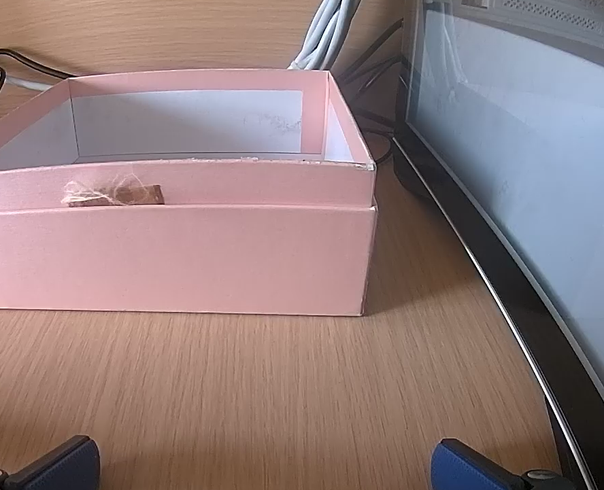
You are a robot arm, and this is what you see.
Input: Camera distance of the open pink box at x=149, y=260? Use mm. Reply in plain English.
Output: Looking through the camera, the open pink box at x=149, y=260 is about 196 mm away.
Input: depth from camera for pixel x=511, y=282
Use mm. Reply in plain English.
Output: Seen from the camera, pixel x=511, y=282 lies at a depth of 184 mm.
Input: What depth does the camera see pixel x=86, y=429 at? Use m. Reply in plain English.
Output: Pixel x=86, y=429 is at a depth of 0.153 m.
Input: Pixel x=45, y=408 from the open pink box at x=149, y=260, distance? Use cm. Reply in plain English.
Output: Going straight from pixel x=45, y=408 to the open pink box at x=149, y=260 covers 7.1 cm.
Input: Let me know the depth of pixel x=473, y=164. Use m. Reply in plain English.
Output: The camera is separated from pixel x=473, y=164 by 0.245 m.
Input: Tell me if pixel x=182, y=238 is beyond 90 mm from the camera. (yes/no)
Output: Yes.
